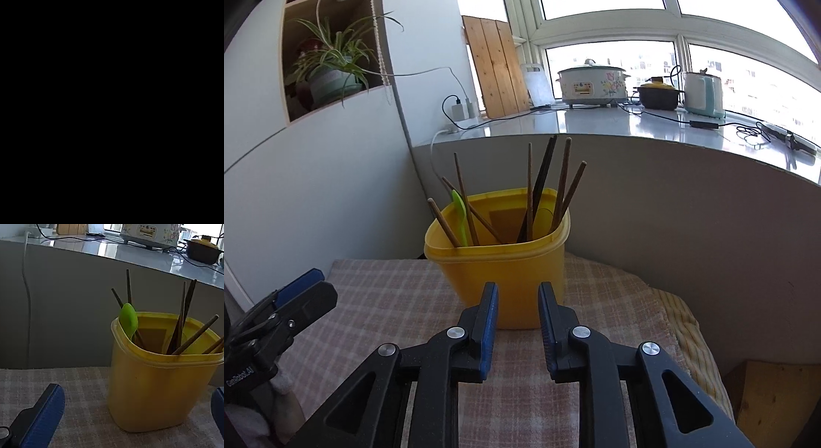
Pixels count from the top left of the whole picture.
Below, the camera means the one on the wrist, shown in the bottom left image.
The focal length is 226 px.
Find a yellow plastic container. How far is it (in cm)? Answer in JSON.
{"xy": [160, 383], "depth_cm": 23.8}
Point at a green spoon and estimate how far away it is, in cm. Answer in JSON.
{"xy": [128, 320], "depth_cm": 28.0}
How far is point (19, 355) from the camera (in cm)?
53.7
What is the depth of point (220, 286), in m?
0.432
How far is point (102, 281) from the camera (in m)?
0.440
